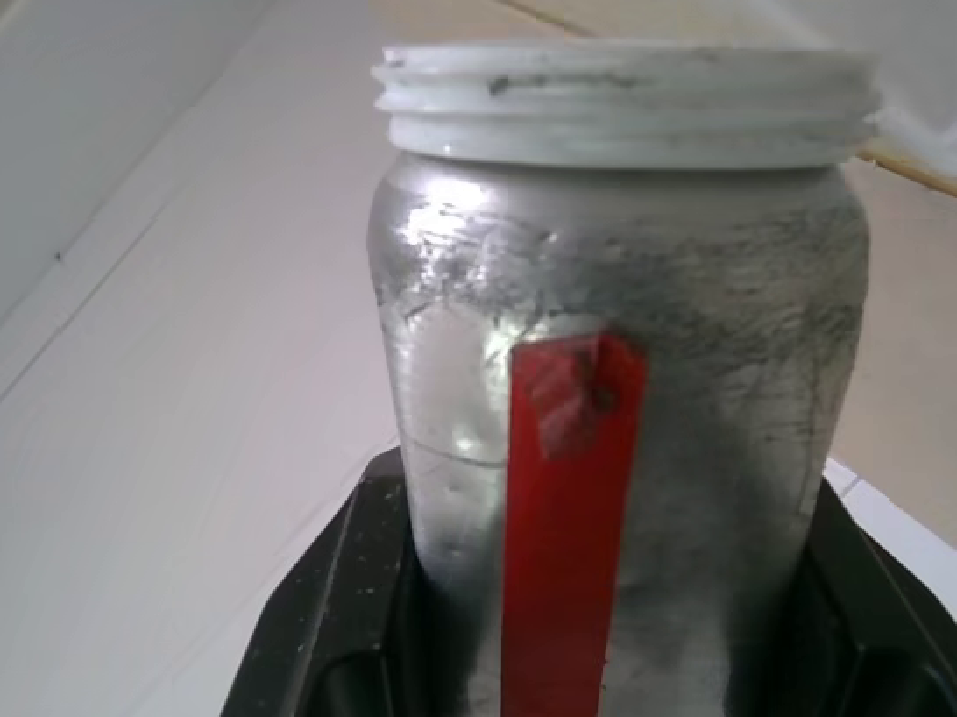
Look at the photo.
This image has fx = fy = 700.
Operator: Give me the depth of the red strip near (575, 388). Roughly is fine. Say it as you would aloud.
Robot: Six centimetres.
Operator: Quick question, how long is the lid near (584, 100)? Roughly is fine. Say it as you would aloud.
Robot: Four centimetres.
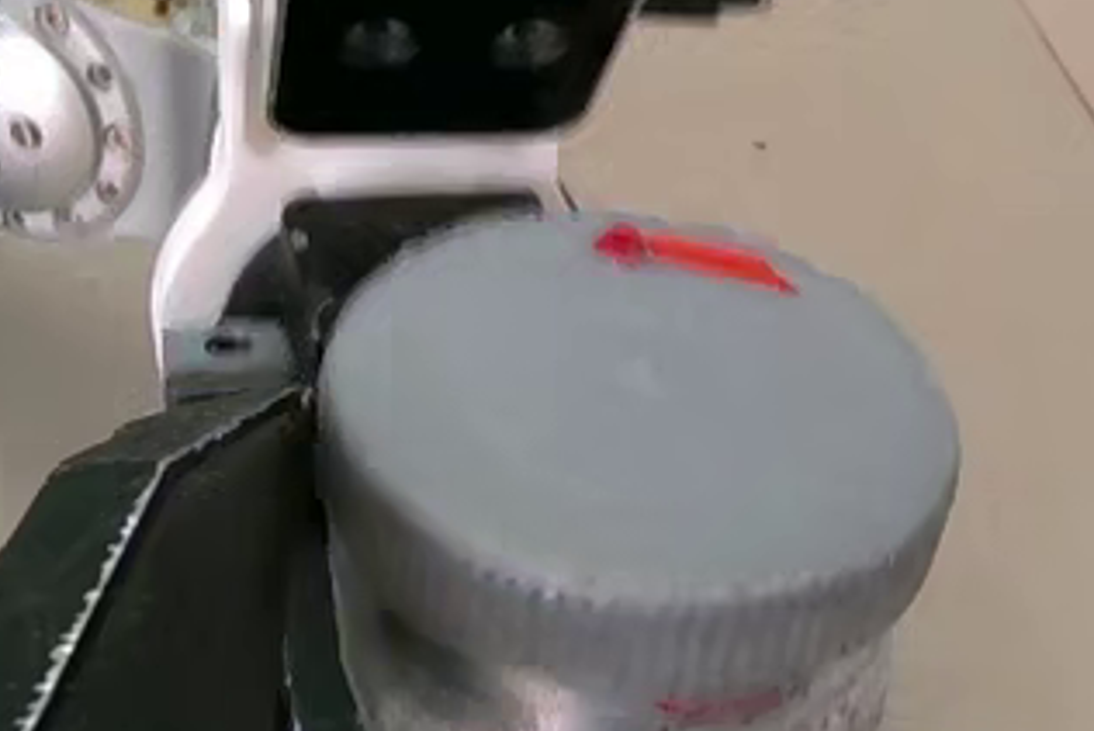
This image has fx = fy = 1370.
Operator: Give me the depth of the grey ribbed lid near (624, 472). Roughly is fine. Say it as you would aloud.
Robot: Nine centimetres.
